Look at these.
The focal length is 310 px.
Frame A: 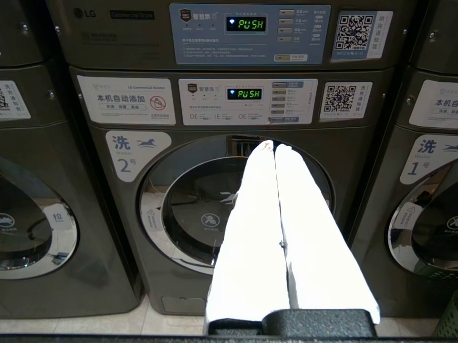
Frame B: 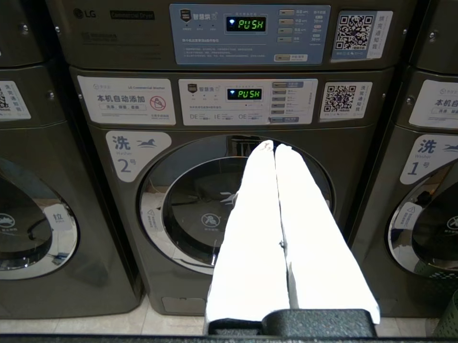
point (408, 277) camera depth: 1.024 metres
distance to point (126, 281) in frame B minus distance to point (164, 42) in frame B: 0.563 metres
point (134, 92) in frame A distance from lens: 0.645 metres
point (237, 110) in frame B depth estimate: 0.666 metres
